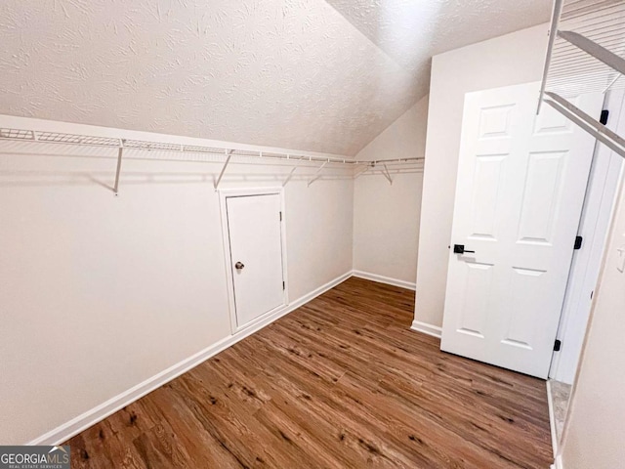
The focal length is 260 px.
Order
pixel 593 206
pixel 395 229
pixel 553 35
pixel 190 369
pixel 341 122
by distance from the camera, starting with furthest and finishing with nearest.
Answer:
1. pixel 395 229
2. pixel 341 122
3. pixel 190 369
4. pixel 593 206
5. pixel 553 35

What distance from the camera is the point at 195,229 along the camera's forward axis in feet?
6.82

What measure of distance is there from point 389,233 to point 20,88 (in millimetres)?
3602

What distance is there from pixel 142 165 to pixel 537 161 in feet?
8.80

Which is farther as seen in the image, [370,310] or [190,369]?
[370,310]

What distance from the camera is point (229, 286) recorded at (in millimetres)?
2371

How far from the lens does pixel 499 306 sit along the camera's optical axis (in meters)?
2.01

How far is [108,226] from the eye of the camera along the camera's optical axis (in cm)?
162

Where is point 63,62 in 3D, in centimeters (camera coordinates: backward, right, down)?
(-115, -110, -77)

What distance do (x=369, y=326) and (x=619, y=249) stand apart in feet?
6.71

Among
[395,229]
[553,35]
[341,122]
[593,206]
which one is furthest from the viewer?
[395,229]

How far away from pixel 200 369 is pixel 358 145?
125 inches

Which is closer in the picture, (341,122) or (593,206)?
(593,206)

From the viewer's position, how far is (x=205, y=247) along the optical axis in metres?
2.16

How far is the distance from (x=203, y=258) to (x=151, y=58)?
1390 millimetres

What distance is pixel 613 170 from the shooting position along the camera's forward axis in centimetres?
161

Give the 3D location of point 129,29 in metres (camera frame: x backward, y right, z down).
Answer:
(-1.16, -0.82, -0.92)

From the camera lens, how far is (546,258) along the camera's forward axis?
182 cm

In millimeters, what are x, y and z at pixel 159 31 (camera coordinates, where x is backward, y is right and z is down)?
(-1221, -722, -958)

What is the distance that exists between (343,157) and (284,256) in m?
1.65

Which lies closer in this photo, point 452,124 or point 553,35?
point 553,35

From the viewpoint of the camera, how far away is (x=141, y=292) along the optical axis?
181cm

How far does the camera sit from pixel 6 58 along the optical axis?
3.43ft
